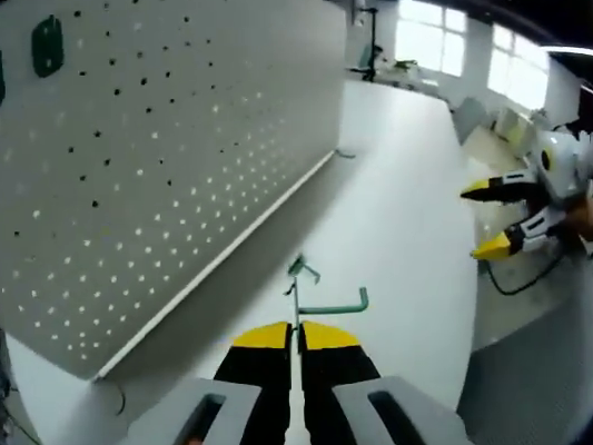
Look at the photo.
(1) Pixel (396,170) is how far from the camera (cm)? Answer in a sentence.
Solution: From where the picture was taken, pixel (396,170) is about 52.9 cm away.
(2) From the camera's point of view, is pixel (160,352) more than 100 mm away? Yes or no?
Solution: yes
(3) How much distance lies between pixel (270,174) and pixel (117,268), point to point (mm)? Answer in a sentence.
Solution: In the real scene, pixel (270,174) and pixel (117,268) are separated by 266 mm, point to point.
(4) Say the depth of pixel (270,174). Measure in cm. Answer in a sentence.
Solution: The distance between the lens and pixel (270,174) is 37.3 cm.
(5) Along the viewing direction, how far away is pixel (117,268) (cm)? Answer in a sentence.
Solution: The distance between the lens and pixel (117,268) is 18.2 cm.
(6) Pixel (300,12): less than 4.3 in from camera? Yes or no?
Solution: no
